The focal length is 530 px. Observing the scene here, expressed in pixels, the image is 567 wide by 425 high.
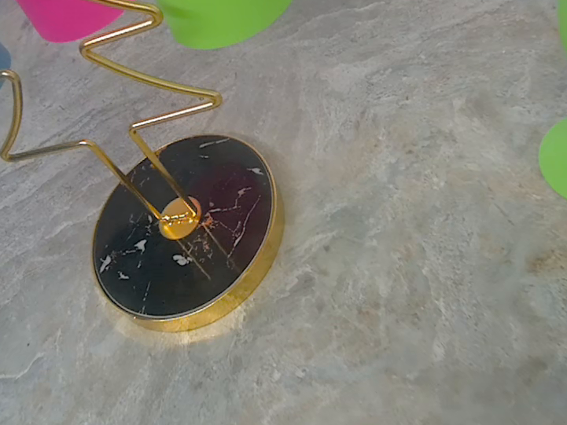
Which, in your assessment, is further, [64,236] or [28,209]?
[28,209]

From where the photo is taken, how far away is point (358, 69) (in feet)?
1.49

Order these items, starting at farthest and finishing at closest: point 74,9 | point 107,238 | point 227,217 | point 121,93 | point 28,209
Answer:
1. point 121,93
2. point 28,209
3. point 107,238
4. point 227,217
5. point 74,9

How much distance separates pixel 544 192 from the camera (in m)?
0.35

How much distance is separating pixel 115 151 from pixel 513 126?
0.34 metres

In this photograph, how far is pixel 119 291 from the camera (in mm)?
387

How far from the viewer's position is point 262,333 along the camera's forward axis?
35.9 centimetres

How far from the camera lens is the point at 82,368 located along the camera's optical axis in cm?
38.8

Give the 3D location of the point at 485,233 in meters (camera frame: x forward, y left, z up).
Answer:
(0.348, -0.132, -0.013)

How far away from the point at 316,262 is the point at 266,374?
7.9cm

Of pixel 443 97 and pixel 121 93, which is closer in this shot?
pixel 443 97

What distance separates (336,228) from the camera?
383 millimetres

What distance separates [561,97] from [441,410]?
0.23 metres

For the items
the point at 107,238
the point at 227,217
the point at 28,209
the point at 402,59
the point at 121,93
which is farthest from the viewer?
the point at 121,93

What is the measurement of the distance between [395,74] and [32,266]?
344 millimetres

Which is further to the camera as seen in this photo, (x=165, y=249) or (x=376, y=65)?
(x=376, y=65)

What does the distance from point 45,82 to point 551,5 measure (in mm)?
511

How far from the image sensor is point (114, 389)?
1.220 feet

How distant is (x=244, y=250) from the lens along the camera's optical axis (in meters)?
0.37

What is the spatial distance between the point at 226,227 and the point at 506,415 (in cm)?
21.1

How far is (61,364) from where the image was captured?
395mm

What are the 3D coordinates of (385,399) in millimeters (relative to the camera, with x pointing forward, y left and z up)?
(315, -60, -103)

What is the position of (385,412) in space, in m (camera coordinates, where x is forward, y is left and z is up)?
(0.312, -0.059, -0.110)
